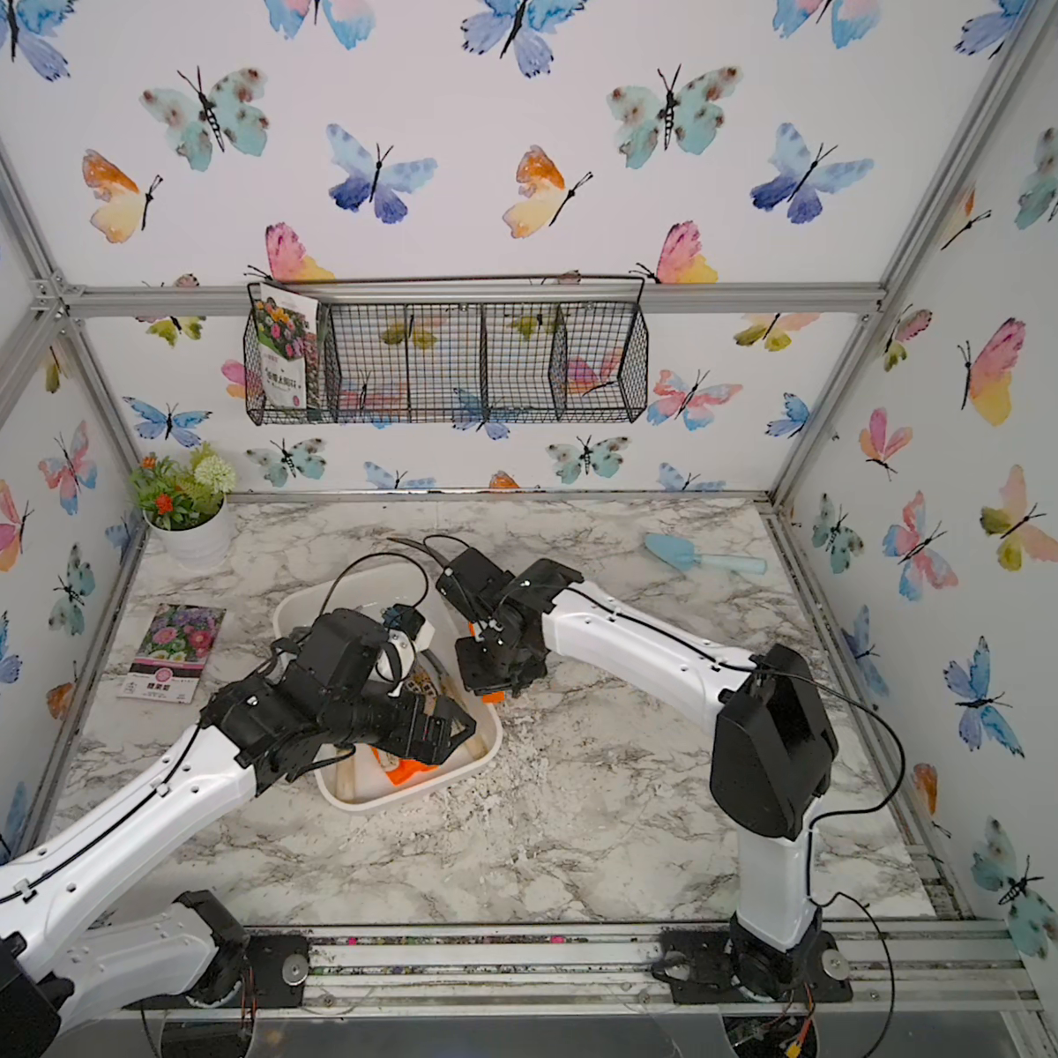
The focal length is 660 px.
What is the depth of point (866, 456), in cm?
103.0
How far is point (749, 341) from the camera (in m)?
1.04
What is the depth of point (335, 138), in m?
0.82
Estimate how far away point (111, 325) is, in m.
1.00
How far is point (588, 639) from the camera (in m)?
0.58
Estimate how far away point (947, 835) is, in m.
0.88
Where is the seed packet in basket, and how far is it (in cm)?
(287, 324), 88.7 cm
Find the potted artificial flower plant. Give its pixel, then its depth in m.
(184, 509), 1.022 m
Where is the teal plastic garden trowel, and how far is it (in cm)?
(681, 551), 115.2 cm
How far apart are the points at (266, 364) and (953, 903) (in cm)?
115.2
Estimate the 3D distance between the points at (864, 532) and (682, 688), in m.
0.72
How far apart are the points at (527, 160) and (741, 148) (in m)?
0.26
